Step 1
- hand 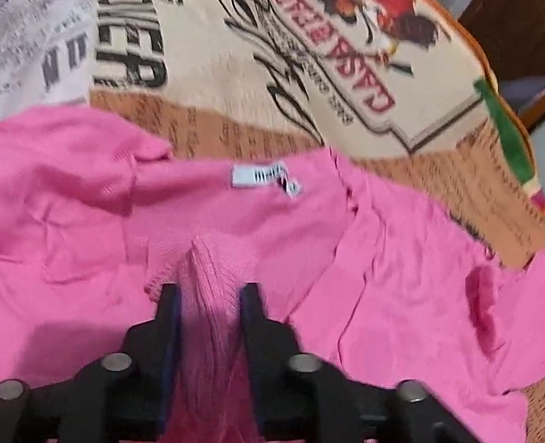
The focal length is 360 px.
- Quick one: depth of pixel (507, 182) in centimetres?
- 32.5 centimeters
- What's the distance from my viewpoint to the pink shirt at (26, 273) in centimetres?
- 12.3 centimeters
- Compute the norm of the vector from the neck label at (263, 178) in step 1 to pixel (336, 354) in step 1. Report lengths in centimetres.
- 10.4 centimeters
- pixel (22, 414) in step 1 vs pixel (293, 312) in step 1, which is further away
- pixel (293, 312) in step 1
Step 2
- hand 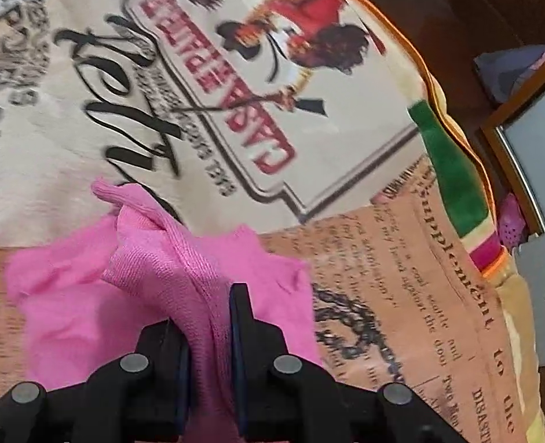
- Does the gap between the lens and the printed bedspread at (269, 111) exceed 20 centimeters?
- yes
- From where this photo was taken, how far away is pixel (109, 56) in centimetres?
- 28.3 centimeters
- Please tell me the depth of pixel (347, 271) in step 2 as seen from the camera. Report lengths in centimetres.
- 28.2 centimeters
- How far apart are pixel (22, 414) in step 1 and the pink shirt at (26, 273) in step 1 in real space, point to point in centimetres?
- 9.1 centimeters
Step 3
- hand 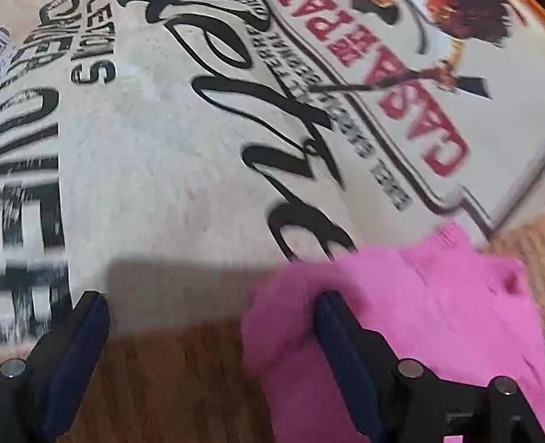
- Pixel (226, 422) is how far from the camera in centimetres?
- 12.8 centimeters
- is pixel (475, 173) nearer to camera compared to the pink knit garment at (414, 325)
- no
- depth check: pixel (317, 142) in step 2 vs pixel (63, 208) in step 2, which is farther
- pixel (317, 142) in step 2
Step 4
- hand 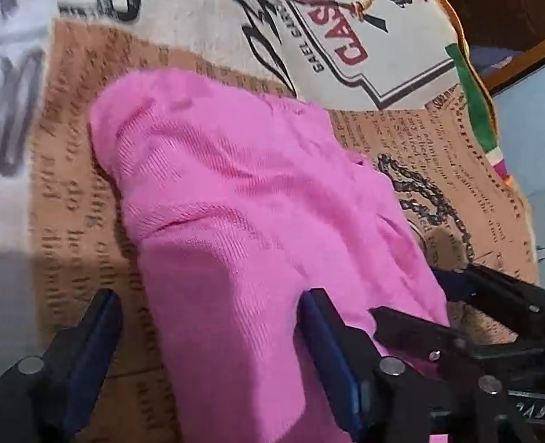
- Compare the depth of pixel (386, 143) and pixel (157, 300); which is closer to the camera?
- pixel (157, 300)
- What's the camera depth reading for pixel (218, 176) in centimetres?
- 13.0 centimeters
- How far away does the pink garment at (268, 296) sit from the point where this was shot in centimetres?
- 11.2 centimeters
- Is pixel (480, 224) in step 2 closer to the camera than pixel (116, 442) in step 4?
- no
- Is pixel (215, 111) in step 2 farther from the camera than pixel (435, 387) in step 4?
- yes
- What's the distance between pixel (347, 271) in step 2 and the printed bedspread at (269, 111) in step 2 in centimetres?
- 16.1 centimeters
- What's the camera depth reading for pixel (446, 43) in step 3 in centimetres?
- 23.3 centimeters
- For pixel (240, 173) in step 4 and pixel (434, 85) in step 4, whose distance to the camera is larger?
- pixel (434, 85) in step 4
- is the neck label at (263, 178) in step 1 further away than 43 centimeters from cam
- no
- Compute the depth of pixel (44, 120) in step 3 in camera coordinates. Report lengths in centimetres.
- 12.7 centimeters
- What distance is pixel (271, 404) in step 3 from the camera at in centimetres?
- 11.4 centimeters
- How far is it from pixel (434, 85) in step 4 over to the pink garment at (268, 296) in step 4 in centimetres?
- 33.7 centimeters
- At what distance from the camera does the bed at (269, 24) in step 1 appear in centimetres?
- 33.3 centimeters
